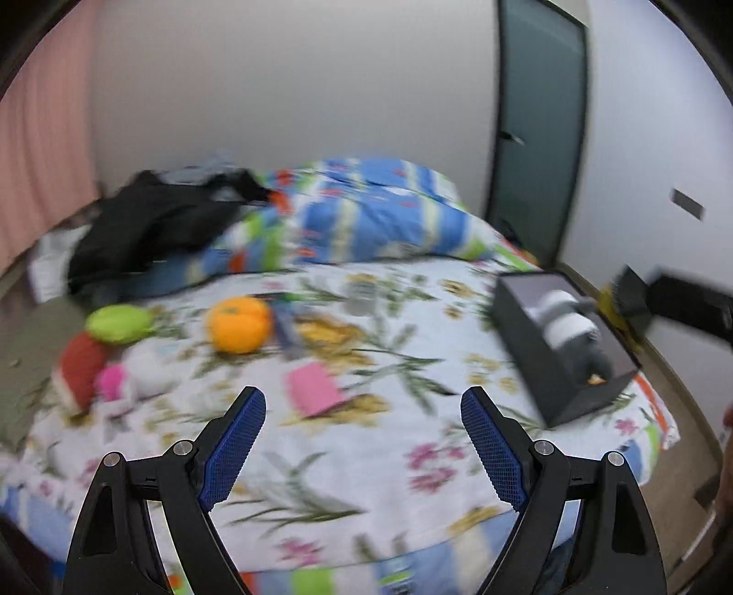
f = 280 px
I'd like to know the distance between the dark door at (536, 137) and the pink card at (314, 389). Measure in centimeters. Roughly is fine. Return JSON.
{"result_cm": 184}
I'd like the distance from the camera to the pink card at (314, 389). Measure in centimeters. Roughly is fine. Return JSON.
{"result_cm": 46}
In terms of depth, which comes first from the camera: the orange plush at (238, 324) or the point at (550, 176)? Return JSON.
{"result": "orange plush at (238, 324)"}
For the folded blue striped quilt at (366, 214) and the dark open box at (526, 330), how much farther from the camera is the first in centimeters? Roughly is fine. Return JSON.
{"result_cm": 29}
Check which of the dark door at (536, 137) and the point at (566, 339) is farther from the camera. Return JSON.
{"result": "dark door at (536, 137)"}
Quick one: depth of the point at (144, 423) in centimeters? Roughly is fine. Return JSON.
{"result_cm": 37}
